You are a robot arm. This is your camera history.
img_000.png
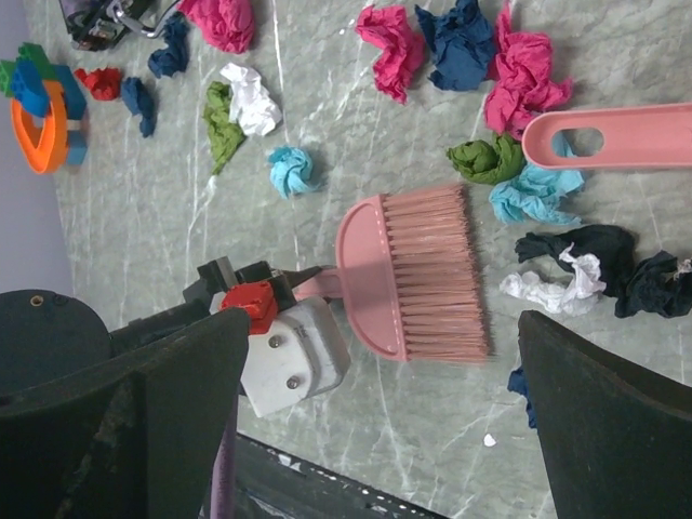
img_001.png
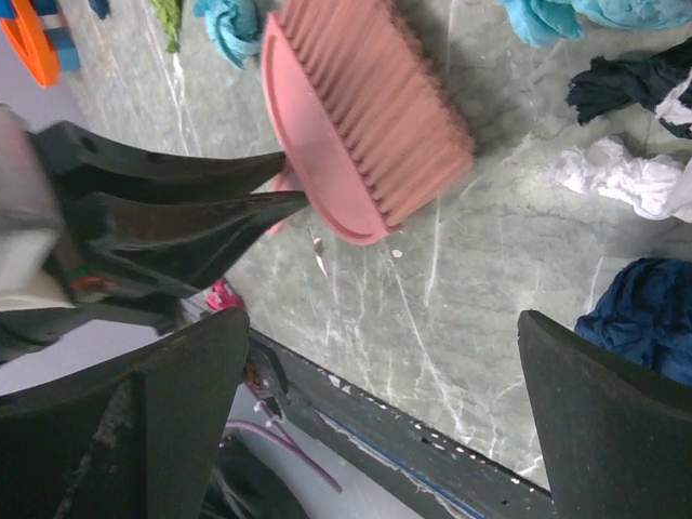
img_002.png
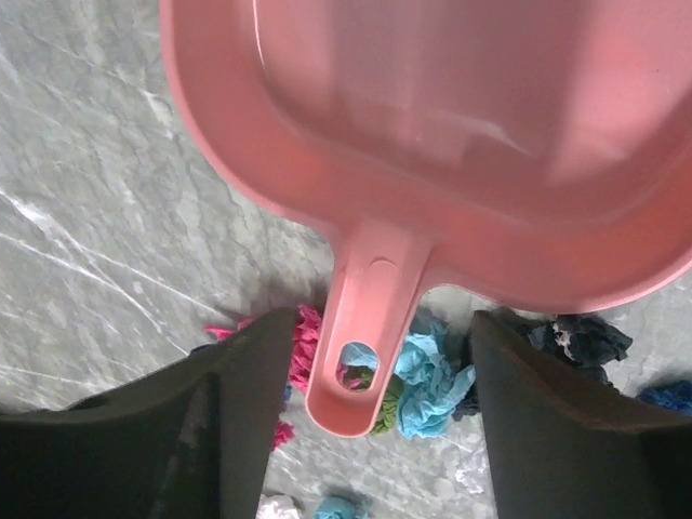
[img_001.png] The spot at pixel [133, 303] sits 220 mm from the camera.
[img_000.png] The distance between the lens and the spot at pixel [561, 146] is 222 mm.
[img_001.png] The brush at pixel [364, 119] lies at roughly 197 mm from the camera.
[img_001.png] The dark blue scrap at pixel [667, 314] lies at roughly 134 mm from the camera.
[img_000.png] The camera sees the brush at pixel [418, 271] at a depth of 319 mm.
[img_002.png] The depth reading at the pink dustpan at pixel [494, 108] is 127 mm.
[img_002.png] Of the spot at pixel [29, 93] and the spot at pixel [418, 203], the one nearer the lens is the spot at pixel [418, 203].
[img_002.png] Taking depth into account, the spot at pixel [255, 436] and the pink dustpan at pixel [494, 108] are 105 mm apart.
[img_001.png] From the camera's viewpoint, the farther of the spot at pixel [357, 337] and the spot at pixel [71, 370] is the spot at pixel [71, 370].
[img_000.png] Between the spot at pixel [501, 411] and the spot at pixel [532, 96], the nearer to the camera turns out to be the spot at pixel [532, 96].
